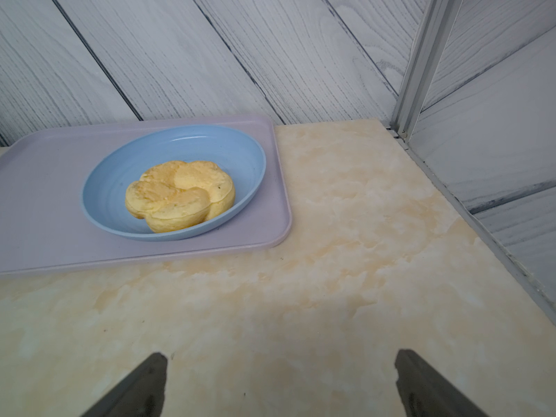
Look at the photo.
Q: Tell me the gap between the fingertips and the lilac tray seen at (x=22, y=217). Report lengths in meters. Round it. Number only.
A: 0.33
